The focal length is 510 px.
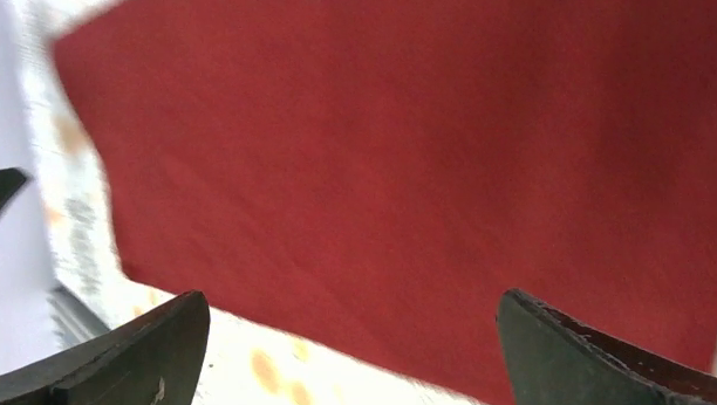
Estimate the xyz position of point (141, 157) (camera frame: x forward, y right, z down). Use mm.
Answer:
(436, -187, -38)

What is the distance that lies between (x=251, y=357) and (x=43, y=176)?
17.33 inches

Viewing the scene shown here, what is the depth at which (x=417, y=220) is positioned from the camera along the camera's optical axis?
0.812 feet

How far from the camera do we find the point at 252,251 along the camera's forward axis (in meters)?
0.350

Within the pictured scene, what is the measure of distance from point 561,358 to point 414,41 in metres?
0.165

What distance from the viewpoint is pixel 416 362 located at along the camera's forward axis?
26.8cm

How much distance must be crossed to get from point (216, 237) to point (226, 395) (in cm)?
15.0

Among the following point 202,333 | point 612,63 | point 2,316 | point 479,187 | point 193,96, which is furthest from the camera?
point 2,316

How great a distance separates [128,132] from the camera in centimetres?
44.4

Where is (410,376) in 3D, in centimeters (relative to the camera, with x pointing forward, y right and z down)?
(27.3, 2.9, 9.6)

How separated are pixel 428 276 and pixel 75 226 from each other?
1.688ft

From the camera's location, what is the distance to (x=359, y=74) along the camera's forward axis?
0.832ft

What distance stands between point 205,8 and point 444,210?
0.209m

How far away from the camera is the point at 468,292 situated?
0.773ft

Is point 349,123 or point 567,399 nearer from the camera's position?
point 567,399

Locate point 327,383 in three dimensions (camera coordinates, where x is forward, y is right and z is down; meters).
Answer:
(0.327, -0.021, 0.120)

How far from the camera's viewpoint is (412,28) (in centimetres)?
22.8

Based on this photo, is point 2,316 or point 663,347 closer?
point 663,347

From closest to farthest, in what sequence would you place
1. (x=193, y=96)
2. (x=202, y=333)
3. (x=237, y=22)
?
1. (x=202, y=333)
2. (x=237, y=22)
3. (x=193, y=96)

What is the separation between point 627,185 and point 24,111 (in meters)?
0.711

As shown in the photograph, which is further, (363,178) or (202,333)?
(363,178)

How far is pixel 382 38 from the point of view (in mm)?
240

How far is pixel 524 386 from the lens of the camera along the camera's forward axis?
12.4cm
